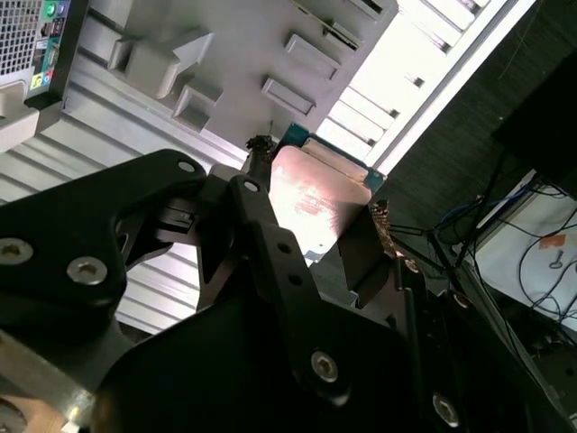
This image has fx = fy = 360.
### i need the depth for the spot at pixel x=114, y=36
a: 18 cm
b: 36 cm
b

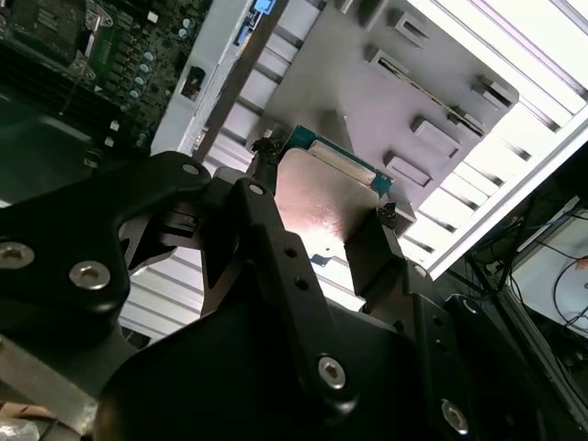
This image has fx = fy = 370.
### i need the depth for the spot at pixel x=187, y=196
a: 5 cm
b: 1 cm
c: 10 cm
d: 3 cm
c

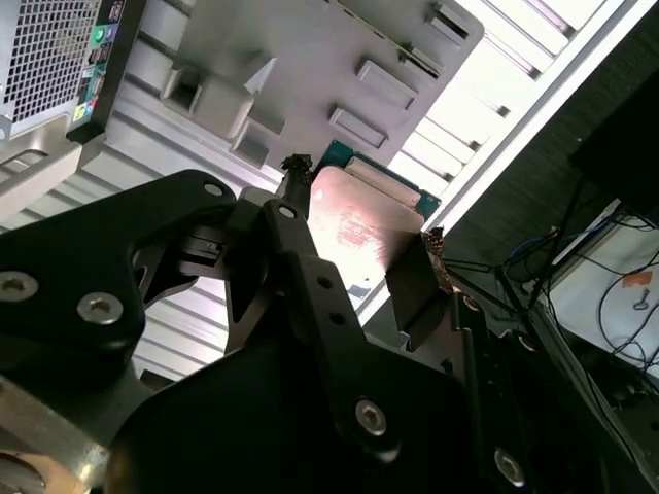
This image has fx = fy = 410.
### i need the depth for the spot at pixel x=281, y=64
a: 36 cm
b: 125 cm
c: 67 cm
a

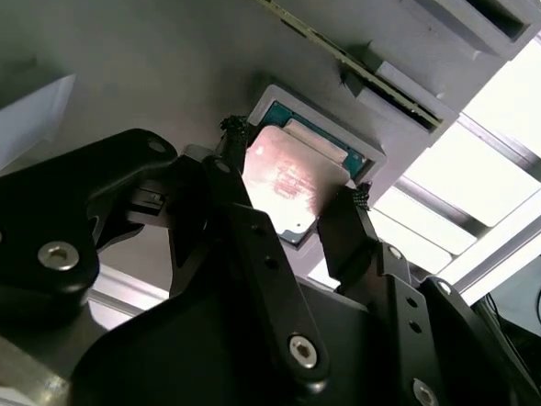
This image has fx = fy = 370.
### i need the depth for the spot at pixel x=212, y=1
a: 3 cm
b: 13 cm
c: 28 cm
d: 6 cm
b

